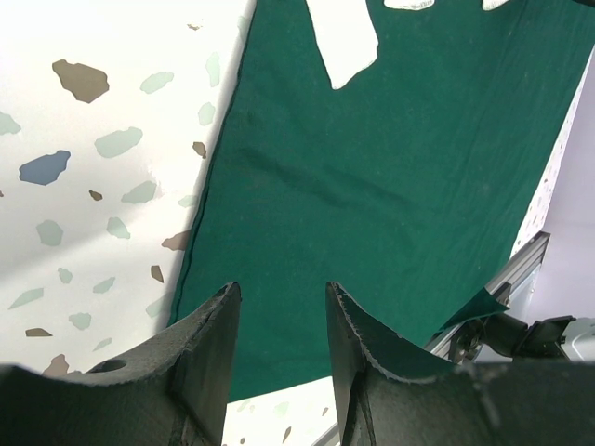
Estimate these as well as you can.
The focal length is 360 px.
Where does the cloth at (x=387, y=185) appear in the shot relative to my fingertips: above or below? above
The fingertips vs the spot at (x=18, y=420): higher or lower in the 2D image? higher
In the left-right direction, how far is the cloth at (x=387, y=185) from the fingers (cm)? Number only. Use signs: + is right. +7.9
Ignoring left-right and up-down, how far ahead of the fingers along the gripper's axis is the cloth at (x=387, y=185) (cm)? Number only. 14.7
